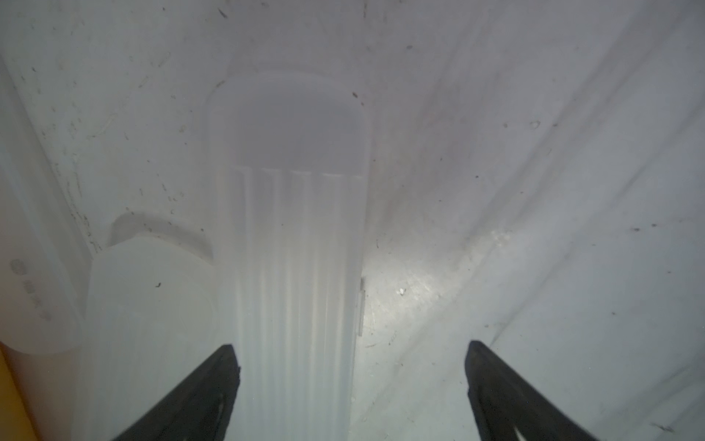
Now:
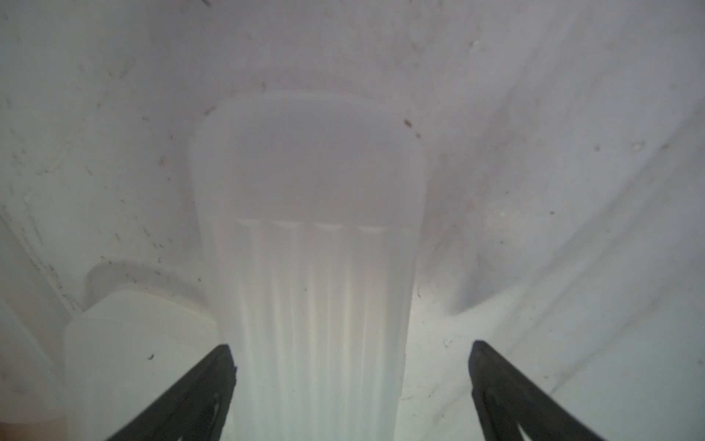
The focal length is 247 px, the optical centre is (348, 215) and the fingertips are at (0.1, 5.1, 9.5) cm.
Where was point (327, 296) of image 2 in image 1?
[300, 233]
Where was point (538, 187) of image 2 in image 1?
[464, 155]
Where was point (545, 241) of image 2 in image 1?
[474, 200]
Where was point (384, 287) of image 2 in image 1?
[342, 225]
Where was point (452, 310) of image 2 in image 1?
[404, 260]
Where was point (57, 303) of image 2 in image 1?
[85, 248]
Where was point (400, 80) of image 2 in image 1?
[357, 68]
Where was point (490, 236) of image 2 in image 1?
[431, 195]
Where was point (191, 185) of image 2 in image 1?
[201, 147]
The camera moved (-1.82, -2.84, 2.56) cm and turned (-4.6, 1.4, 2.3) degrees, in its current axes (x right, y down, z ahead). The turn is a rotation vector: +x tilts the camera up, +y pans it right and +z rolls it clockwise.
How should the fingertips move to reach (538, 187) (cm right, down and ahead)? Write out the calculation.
Match in image 1: (464, 155)
Lens distortion: small
Corrected for the turn = (464, 155) rotated by (4.6, -1.4, -2.3) degrees = (456, 130)
Disparity in x = 456 − 538 = -82 px
Pixels from centre = 456 − 348 = 108 px
Depth = (focal length × move right − pixels from centre × move ahead) / disparity = (247 × (-1.82) − 108 × 2.56) / (-82) = (-449.54 − 276.48) / (-82) = -726.02 / (-82) = 8.9 cm
Right of the camera = (x − centre x) × depth / focal length = (538 − 348) × 8.9 / 247 = 6.8 cm
Down from the camera = (y − centre y) × depth / focal length = (187 − 215) × 8.9 / 247 = -1.0 cm
Offset = (right, down, depth) − fingertips = (6.8, -1.0, 8.9) − (0.1, 5.1, 9.5) = (6.7, -6.1, -0.6) cm
Between the fingers? no
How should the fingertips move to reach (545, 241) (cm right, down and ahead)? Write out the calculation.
Match in image 1: (474, 200)
Lens distortion: small
Corrected for the turn = (474, 200) rotated by (4.6, -1.4, -2.3) degrees = (466, 175)
Disparity in x = 466 − 545 = -79 px
Pixels from centre = 466 − 348 = 118 px
Depth = (focal length × move right − pixels from centre × move ahead) / disparity = (247 × (-1.82) − 118 × 2.56) / (-79) = (-449.54 − 302.08) / (-79) = -751.62 / (-79) = 9.5 cm
Right of the camera = (x − centre x) × depth / focal length = (545 − 348) × 9.5 / 247 = 7.6 cm
Down from the camera = (y − centre y) × depth / focal length = (241 − 215) × 9.5 / 247 = 1.0 cm
Offset = (right, down, depth) − fingertips = (7.6, 1.0, 9.5) − (0.1, 5.1, 9.5) = (7.5, -4.1, 0.0) cm
Between the fingers? no
